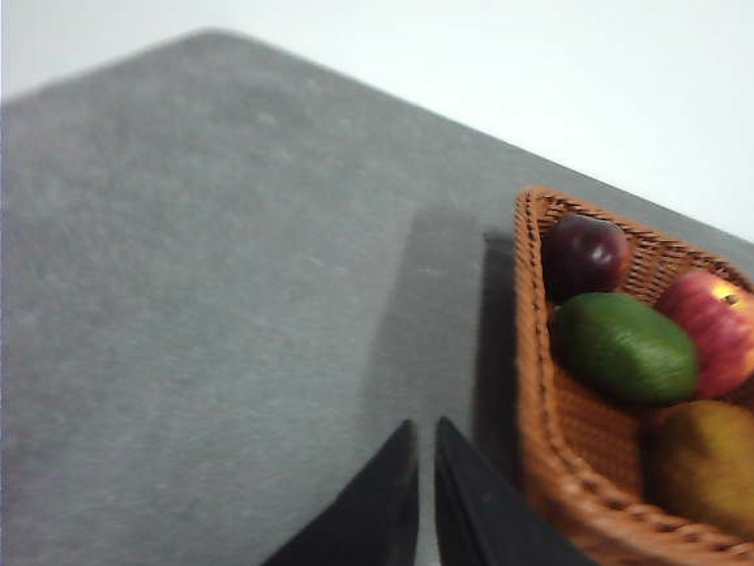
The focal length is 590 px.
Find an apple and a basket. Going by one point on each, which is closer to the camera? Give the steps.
Apple: pixel (732, 325), depth: about 34.7 cm
Basket: pixel (708, 561), depth: about 22.2 cm
Comparison: 22.2 < 34.7
Closer to the camera: basket
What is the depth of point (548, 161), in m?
0.723
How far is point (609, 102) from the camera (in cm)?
68.5
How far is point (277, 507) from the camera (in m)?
0.231
